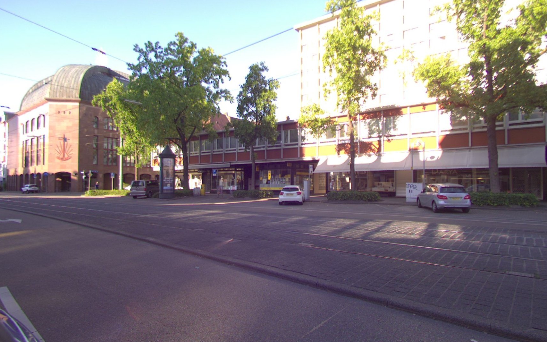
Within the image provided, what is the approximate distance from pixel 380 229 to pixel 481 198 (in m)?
13.3

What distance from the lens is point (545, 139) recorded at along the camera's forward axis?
70.5 ft

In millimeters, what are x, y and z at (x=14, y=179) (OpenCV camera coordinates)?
(-57404, 1883, 71519)

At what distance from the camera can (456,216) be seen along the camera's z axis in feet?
50.8

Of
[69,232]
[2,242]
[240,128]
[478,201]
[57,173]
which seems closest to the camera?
[2,242]

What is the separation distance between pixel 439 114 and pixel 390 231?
67.7 ft

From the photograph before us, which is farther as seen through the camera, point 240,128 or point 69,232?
point 240,128

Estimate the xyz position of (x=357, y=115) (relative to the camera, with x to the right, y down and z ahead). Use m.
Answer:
(7.87, -5.08, 30.00)

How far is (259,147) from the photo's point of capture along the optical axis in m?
37.3

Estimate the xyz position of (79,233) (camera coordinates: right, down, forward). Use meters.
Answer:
(-5.69, 1.78, 9.45)

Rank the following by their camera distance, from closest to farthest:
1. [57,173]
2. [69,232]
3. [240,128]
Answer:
[69,232], [240,128], [57,173]

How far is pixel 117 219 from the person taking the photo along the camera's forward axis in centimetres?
1256

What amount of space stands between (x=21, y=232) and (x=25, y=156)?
71473 millimetres

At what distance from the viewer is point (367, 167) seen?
2843 centimetres

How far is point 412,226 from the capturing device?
1015 centimetres

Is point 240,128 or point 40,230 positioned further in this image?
point 240,128

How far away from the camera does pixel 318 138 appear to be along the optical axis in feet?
96.1

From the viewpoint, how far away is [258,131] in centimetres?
3425

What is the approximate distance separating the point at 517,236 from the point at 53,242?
11440 millimetres

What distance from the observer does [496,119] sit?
19.9 m

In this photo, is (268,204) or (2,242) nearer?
(2,242)

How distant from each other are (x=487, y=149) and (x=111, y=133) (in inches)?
2435

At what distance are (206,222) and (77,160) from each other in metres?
56.6
